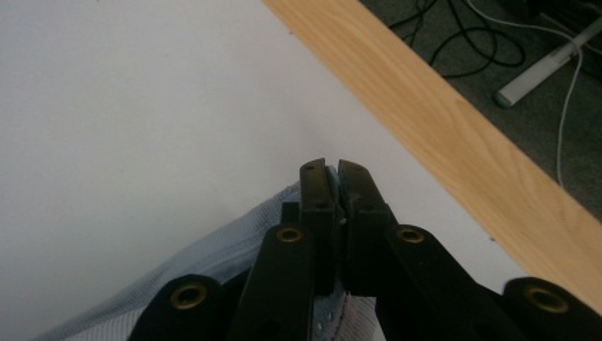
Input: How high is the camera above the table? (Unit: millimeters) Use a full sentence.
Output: The camera is 173mm above the table.
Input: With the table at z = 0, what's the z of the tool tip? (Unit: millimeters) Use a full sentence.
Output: To bring its tips level with the table, the hand must descend 70mm.
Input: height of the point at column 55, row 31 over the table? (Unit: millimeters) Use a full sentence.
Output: Measured up from the table, the point at column 55, row 31 is at 0mm.
